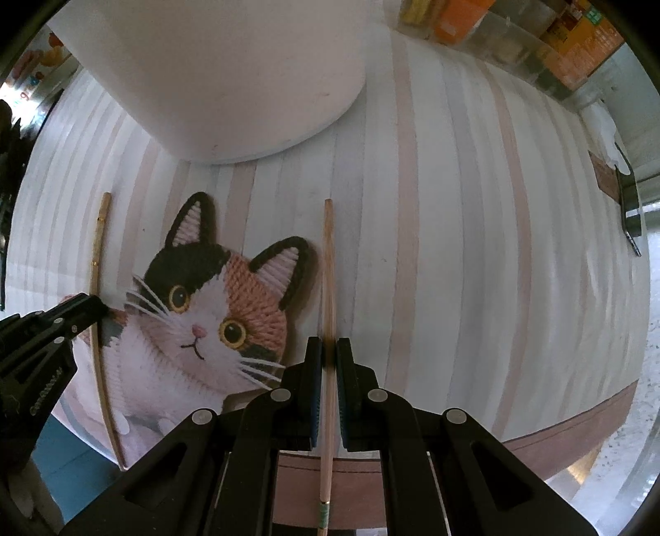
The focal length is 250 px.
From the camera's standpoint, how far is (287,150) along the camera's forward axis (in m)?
0.13

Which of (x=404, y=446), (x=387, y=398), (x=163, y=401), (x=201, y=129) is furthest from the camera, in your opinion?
(x=163, y=401)

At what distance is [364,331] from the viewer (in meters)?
0.13

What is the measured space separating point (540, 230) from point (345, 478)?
212 millimetres

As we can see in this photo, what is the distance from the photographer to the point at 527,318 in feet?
0.42

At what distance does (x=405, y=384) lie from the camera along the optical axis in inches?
5.03

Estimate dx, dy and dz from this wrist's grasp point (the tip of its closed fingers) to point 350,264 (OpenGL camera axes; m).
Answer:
(0.010, 0.044, -0.001)

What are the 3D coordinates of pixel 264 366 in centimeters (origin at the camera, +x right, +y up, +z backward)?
(-3.5, -4.6, -12.8)

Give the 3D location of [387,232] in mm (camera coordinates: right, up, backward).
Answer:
(31, 25, -130)

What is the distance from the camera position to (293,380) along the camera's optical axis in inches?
3.40

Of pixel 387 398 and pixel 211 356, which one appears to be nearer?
pixel 387 398

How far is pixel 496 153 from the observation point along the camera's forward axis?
13.2cm

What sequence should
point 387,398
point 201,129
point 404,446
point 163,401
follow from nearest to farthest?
point 404,446
point 387,398
point 201,129
point 163,401

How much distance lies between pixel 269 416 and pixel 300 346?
65mm

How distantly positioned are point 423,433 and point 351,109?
0.17 meters

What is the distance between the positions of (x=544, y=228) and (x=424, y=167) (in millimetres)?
102

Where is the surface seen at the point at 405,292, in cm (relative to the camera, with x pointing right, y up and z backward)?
(4.0, -0.7, -12.9)

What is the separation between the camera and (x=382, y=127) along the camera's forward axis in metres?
0.13

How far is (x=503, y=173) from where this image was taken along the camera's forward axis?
0.13 m

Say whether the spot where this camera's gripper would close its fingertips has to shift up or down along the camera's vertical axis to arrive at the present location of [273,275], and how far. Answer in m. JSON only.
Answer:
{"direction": "up", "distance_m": 0.039}

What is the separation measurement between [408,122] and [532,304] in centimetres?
14.4

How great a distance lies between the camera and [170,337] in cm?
12.8

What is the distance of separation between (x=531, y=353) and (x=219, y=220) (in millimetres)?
217

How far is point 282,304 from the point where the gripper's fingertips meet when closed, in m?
0.04

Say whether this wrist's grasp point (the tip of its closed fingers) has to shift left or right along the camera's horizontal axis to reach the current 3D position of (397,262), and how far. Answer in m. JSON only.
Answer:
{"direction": "right", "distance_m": 0.034}

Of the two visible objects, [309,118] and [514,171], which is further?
[514,171]

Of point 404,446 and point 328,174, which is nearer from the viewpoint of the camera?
point 404,446
